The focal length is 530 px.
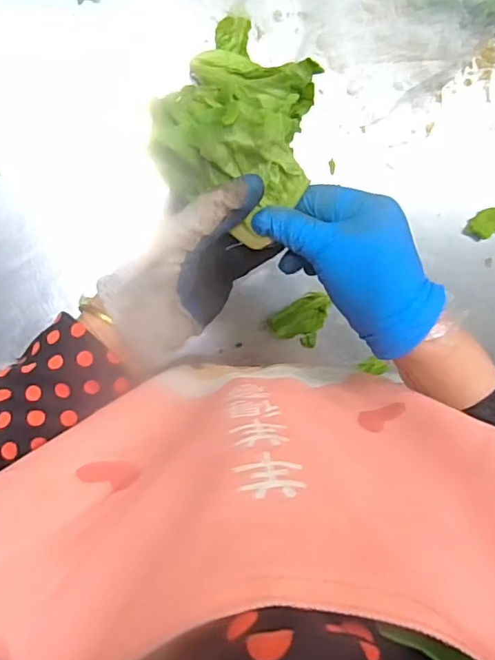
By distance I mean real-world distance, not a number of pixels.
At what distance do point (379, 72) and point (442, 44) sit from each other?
0.070 metres

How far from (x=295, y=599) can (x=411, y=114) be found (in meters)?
0.505

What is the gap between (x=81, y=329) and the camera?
32.9 centimetres

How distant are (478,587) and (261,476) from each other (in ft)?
0.272

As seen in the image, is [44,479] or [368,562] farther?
[44,479]

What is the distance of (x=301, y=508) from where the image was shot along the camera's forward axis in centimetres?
18.4

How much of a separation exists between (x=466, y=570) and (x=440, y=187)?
0.444m

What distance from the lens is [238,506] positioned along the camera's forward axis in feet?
0.608

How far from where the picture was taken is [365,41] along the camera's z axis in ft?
1.651

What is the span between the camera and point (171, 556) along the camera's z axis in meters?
0.179

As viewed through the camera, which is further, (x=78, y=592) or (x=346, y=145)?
(x=346, y=145)

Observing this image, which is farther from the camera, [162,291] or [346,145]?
[346,145]

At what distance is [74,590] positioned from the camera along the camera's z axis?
7.49 inches

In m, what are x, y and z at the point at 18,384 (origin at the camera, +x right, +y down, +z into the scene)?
(-0.138, 0.032, 0.326)

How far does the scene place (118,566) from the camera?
0.630 ft

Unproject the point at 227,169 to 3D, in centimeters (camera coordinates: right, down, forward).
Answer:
(-1.2, -9.8, 31.6)

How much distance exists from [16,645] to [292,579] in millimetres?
93

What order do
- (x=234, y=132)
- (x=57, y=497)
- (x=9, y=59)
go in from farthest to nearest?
(x=9, y=59), (x=234, y=132), (x=57, y=497)

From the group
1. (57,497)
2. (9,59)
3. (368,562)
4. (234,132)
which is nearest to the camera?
(368,562)

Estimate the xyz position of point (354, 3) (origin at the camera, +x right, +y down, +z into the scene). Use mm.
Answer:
(102, -312, 487)

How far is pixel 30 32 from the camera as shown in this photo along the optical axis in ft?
1.574

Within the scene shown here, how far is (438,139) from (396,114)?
0.169ft

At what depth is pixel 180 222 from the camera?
31.7 centimetres
